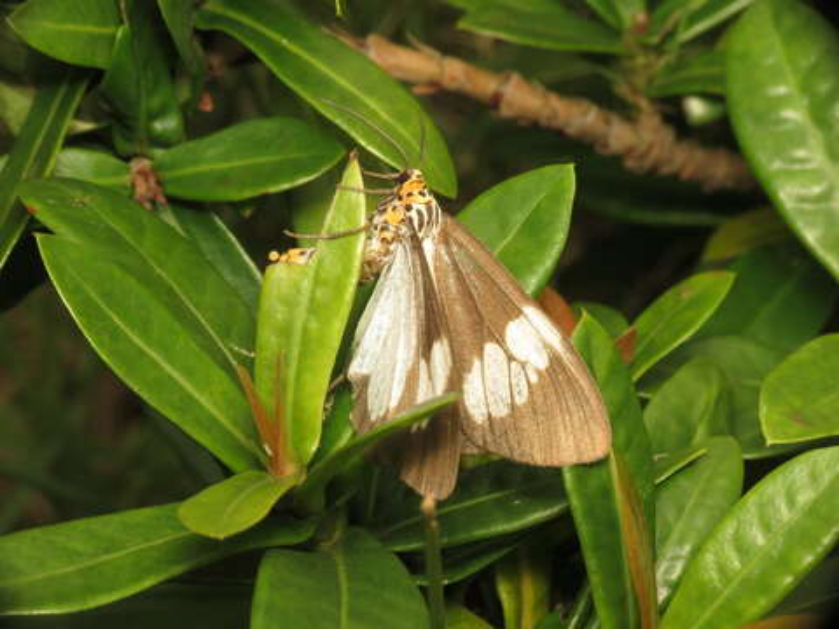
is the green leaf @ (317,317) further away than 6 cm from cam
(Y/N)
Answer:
Y
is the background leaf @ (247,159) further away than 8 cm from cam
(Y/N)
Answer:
Y
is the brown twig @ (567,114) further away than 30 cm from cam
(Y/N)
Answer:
N
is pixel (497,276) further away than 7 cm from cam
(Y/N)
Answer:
Y
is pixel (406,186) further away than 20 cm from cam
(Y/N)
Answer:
N
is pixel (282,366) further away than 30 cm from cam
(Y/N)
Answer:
N
